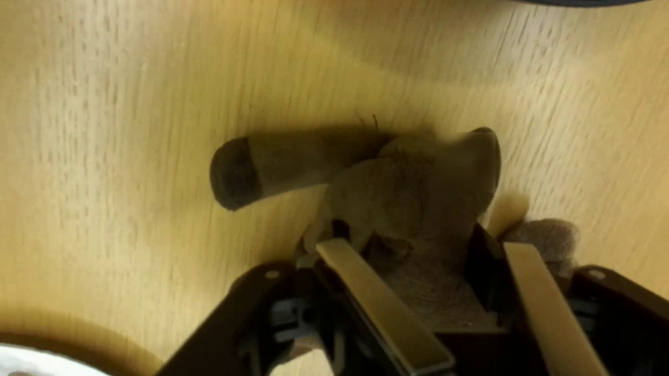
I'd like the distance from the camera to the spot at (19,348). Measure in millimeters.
Approx. 197 mm
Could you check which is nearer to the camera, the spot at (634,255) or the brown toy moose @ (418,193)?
The brown toy moose @ (418,193)
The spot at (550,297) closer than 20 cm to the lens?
Yes
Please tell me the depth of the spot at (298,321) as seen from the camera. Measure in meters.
Approx. 0.115 m
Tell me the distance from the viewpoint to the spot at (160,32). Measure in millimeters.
Approx. 159 mm
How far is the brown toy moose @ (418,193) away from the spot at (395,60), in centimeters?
Approx. 6.3 cm
